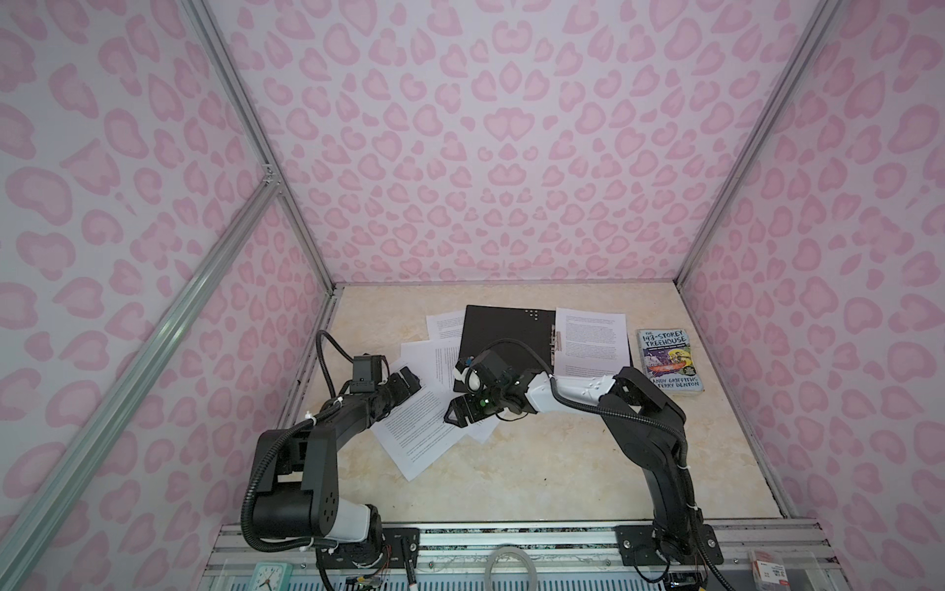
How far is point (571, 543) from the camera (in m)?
0.762
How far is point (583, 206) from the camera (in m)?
1.062
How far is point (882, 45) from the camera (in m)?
0.637
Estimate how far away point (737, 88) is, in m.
0.826
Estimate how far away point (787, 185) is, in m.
0.841
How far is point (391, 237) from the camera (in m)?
1.130
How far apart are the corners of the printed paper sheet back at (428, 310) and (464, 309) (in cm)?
11.3
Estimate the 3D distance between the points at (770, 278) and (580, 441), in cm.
61.1
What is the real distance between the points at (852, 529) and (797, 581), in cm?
14.5
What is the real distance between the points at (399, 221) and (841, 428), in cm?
114.1
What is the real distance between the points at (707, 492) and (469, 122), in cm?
101.4
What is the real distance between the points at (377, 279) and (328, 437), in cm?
85.5
